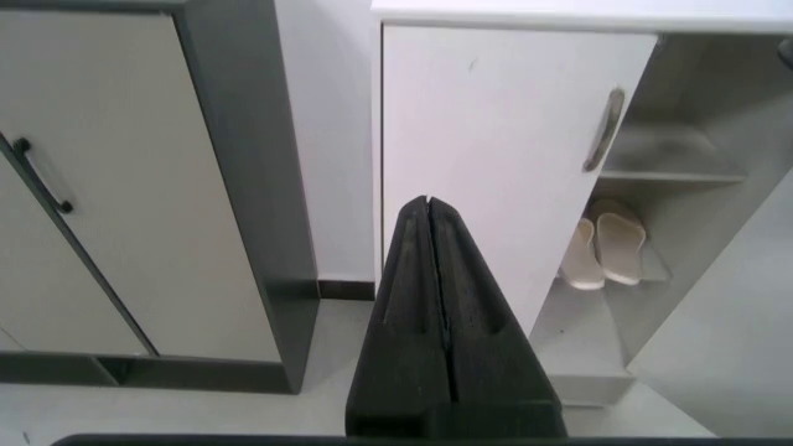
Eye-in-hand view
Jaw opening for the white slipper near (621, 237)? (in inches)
around 3.7 inches
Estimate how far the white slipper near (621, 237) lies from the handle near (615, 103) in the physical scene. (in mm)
around 423 millimetres
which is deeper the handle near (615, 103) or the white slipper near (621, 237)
the white slipper
